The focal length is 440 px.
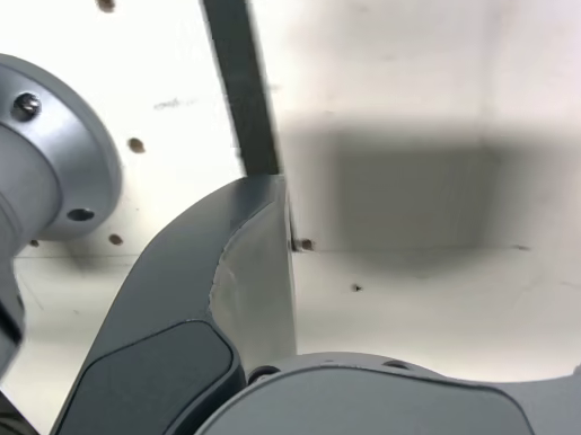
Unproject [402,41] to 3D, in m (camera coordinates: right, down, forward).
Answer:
(0.044, -0.070, 0.176)

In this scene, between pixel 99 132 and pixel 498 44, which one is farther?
pixel 99 132

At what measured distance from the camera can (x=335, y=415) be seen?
56 millimetres

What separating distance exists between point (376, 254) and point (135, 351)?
18.6 centimetres

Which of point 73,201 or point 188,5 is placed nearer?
point 188,5

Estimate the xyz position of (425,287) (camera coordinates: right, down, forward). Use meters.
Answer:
(0.077, 0.040, 0.254)

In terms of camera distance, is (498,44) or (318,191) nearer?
(498,44)

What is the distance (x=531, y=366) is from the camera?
11.12 inches

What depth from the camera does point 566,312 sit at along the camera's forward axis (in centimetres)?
25.1

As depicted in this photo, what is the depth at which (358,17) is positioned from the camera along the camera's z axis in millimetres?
173

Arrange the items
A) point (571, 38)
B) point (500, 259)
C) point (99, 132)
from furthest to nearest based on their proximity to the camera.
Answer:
point (500, 259), point (99, 132), point (571, 38)

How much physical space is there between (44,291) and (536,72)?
318 millimetres

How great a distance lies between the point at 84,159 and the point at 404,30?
0.158 metres

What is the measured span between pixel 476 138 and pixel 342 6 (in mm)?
82

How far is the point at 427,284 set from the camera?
252mm

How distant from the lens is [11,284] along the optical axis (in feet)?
0.617

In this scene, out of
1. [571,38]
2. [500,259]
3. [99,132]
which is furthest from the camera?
[500,259]

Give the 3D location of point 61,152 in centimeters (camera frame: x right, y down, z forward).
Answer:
(-11.0, -3.1, 20.7)

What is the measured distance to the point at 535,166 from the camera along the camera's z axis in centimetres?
20.1

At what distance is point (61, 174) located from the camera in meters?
0.211

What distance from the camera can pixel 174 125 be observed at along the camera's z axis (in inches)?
8.33

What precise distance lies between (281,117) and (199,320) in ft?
0.469

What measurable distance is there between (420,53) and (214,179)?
114 millimetres
